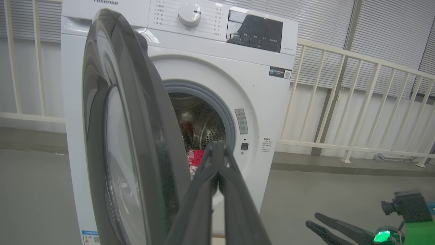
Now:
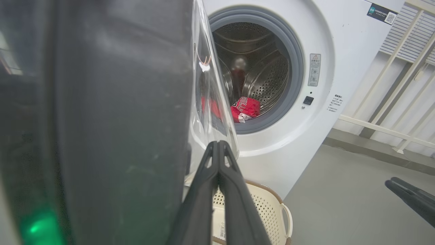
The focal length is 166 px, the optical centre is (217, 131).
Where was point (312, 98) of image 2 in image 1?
[247, 144]
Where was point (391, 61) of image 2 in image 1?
[315, 90]
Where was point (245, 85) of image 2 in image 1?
[195, 135]
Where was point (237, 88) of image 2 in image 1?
[189, 137]
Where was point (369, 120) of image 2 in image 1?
[314, 140]
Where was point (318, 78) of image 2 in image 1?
[247, 127]
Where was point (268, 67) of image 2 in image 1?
[212, 115]
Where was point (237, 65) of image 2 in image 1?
[184, 118]
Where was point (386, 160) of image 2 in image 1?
[338, 172]
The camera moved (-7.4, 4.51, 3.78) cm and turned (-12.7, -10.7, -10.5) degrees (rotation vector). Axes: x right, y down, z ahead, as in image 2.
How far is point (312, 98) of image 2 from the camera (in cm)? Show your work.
Match in image 1: (247, 144)
Lens distortion: small
Without the rotation = (247, 144) rotated by (12.7, 10.7, 10.5) degrees = (281, 115)
Disparity in x = 281 − 312 = -31 px
Pixels from centre = 281 − 217 = 64 px
Depth = (focal length × move right − pixels from centre × move ahead) / disparity = (166 × (-7.4) − 64 × 3.78) / (-31) = (-1228.4 − 241.92) / (-31) = -1470.32 / (-31) = 47.4 cm
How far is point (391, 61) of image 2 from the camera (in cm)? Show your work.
Match in image 1: (315, 90)
Lens distortion: too large to triangulate
Depth ≈ 117.7 cm
